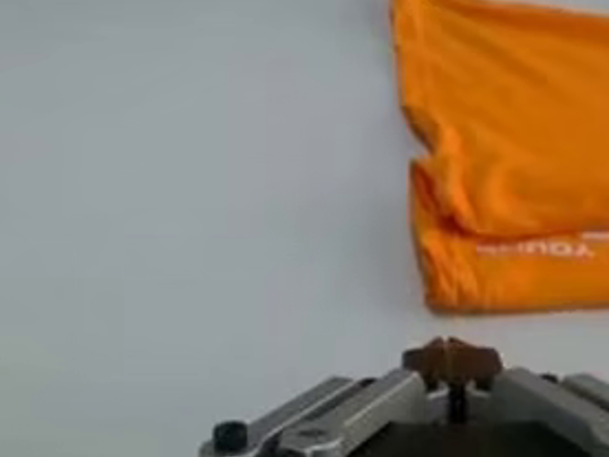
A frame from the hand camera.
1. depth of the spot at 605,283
290 millimetres.
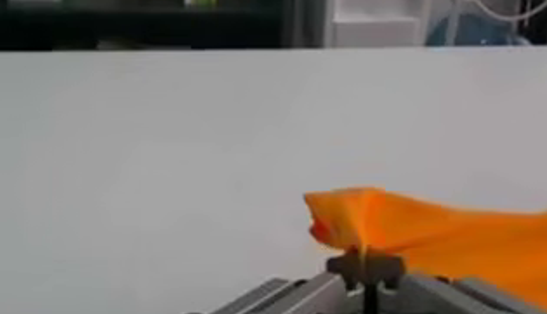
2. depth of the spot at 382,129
407 millimetres.
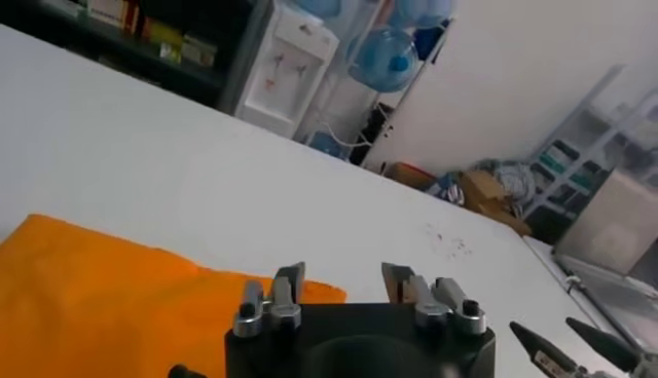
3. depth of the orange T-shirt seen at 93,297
240 millimetres.
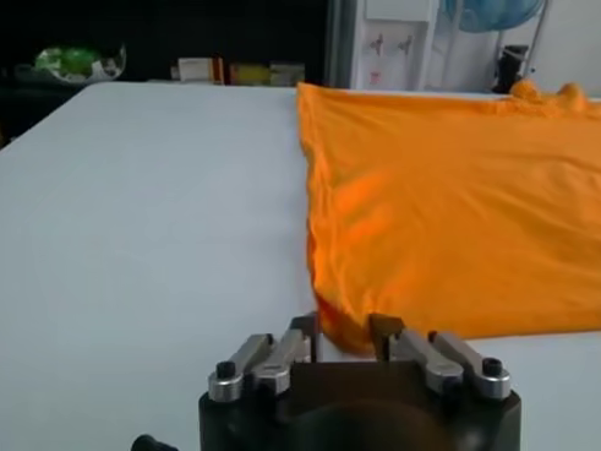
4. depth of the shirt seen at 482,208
340 millimetres.
